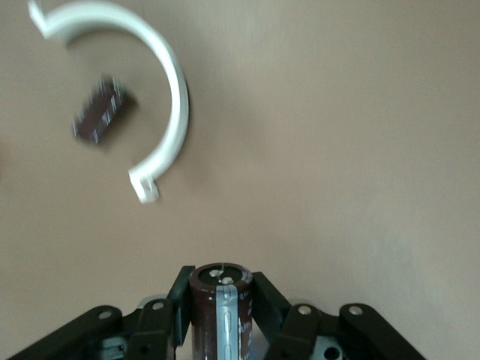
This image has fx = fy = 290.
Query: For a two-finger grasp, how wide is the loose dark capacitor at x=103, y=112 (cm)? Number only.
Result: 2.8
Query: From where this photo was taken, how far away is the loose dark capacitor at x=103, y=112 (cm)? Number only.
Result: 26.7
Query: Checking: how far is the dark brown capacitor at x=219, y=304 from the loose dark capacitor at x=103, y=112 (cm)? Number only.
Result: 21.9
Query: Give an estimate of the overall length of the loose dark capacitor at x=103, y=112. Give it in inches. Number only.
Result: 2.5
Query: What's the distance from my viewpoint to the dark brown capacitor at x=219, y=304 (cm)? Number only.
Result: 12.6
